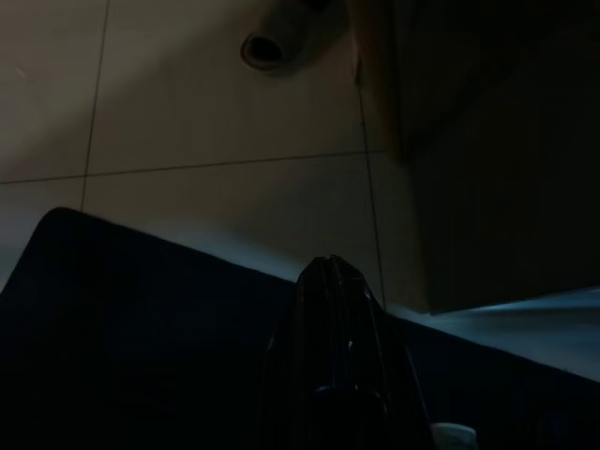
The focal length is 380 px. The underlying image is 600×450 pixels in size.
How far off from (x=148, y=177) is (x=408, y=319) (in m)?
0.569

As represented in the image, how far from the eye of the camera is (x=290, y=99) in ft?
2.685

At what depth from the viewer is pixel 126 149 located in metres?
0.795

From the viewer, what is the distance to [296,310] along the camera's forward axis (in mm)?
87

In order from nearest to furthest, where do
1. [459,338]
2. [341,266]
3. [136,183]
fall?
[341,266]
[459,338]
[136,183]

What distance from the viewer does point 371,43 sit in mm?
430

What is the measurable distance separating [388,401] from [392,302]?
0.602 meters

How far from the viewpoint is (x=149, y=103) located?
2.697 ft

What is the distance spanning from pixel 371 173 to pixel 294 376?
0.706 m

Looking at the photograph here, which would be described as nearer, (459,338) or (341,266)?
(341,266)

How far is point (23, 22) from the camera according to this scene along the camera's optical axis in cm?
89.8

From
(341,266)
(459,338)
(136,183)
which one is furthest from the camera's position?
(136,183)

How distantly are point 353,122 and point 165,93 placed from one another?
1.355 ft

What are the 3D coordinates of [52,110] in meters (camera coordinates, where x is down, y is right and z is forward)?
(-0.249, -0.549, 0.830)

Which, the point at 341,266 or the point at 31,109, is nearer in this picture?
the point at 341,266

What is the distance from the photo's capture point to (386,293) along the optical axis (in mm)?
649

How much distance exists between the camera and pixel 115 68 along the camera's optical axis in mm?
848

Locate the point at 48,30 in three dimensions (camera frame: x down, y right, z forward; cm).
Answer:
(-45.2, -59.6, 88.8)

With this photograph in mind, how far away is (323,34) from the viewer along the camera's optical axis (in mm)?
849

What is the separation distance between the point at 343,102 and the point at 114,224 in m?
0.527

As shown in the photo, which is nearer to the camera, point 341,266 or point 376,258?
point 341,266

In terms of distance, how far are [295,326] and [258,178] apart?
2.318ft

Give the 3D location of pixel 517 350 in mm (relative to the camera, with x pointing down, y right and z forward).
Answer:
(198, 336, 591)
